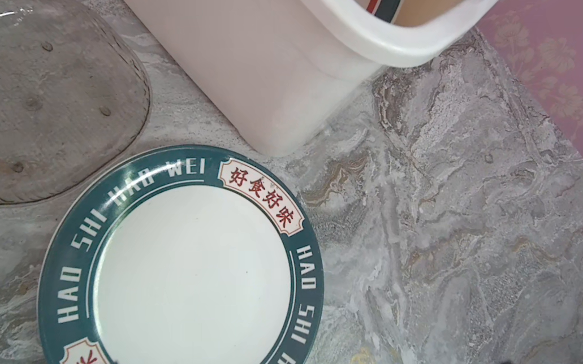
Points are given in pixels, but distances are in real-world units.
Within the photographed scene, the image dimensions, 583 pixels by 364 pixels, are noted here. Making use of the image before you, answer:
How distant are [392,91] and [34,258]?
0.343 metres

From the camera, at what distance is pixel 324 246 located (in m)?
0.320

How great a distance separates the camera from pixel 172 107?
31.3 centimetres

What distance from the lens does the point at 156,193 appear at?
27.9 centimetres

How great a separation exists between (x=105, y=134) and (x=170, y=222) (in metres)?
0.079

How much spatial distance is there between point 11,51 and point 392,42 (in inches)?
10.88

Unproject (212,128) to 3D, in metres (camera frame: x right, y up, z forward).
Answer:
(-0.065, 0.043, 0.320)

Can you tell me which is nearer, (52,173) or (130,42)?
(52,173)

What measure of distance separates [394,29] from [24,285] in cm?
25.4

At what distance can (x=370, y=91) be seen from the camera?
1.296 ft

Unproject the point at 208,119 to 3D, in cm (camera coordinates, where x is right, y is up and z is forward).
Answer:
(-6.9, 5.0, 32.1)

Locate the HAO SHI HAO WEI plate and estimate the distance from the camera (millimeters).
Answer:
(190, 299), 266 millimeters

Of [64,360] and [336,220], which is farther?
[336,220]

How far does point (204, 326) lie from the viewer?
0.264 m

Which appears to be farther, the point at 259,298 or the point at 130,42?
the point at 130,42

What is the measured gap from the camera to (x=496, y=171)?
42.5 cm

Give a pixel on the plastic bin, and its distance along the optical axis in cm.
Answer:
(212, 11), 23.5 cm

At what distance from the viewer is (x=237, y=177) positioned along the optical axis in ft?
0.984

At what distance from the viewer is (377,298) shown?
12.59 inches
